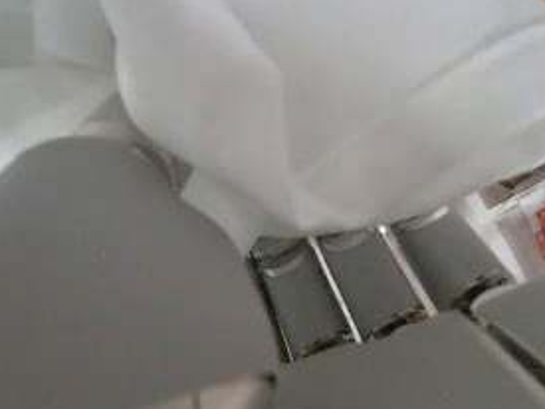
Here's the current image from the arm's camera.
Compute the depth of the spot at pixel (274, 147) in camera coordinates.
7.8 cm.
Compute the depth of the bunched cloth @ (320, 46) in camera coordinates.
8.2 cm.
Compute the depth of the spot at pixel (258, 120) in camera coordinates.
7.6 cm.
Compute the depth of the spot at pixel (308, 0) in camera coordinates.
8.3 cm.
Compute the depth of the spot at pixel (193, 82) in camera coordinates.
7.3 cm.
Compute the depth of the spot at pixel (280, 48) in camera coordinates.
8.2 cm.
